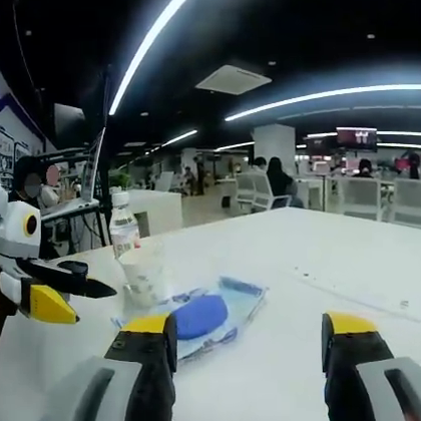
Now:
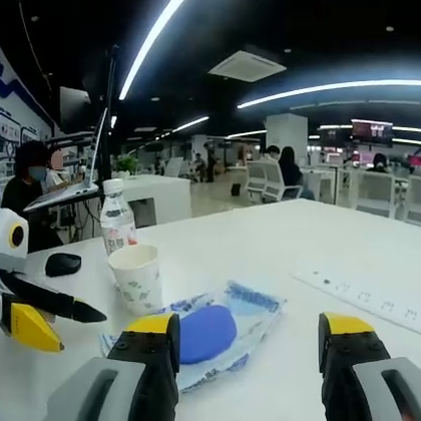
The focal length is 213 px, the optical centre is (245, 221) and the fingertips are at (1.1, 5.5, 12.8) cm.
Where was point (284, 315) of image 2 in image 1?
[268, 301]
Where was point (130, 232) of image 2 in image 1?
[136, 237]
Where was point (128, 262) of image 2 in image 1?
[138, 259]
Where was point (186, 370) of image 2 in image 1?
[185, 344]
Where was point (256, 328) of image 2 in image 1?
[244, 310]
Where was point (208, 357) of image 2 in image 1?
[204, 332]
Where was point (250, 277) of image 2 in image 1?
[239, 273]
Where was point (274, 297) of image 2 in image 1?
[258, 285]
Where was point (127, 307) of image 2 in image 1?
[134, 300]
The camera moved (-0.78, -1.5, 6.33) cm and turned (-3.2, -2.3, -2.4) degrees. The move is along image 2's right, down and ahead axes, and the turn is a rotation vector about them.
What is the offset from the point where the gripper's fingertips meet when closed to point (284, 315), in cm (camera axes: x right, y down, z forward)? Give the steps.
In image 1: (268, 301)
Lens distortion: too large to triangulate
Estimated depth ~ 26.3 cm
Right of the camera ~ 5.2 cm
Down from the camera ~ 12.6 cm
Offset = (right, down, depth) - fingertips = (5.2, 12.6, 26.3) - (1.1, 5.5, 12.8) = (4.1, 7.1, 13.5) cm
Between the fingers? no
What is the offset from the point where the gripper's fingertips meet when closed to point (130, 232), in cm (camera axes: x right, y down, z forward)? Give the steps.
In image 1: (136, 237)
Lens distortion: large, but it has little effect on this depth
Corrected for the turn = (136, 237) rotated by (3.2, 2.3, 2.4) degrees = (146, 221)
Parallax in x = 146 - 130 = 16 px
Pixels from centre = 146 - 245 = -99 px
Depth = (focal length * move right - pixels from centre * move ahead) / parallax = (213 * (-0.78) - (-99) * 6.33) / 16 = (-166.14 - (-626.67)) / 16 = 460.53 / 16 = 28.8 cm
Right of the camera ~ -17.3 cm
Down from the camera ~ 1.5 cm
Offset = (right, down, depth) - fingertips = (-17.3, 1.5, 28.8) - (1.1, 5.5, 12.8) = (-18.4, -4.0, 16.0) cm
Between the fingers? no
